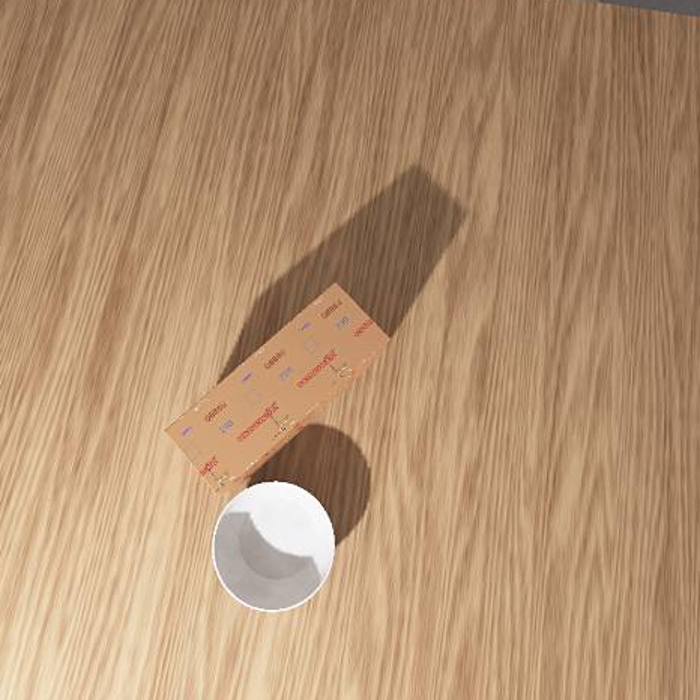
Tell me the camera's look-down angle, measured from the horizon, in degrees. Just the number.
78
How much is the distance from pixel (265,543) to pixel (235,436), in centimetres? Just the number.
15.5
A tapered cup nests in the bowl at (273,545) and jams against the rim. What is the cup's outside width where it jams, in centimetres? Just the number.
12.4
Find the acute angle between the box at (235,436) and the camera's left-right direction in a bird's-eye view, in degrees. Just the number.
43
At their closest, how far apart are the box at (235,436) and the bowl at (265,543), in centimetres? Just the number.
0.8
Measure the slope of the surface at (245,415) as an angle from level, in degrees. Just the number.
0
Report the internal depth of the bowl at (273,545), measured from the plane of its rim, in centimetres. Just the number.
4.1
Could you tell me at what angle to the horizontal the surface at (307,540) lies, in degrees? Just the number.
2
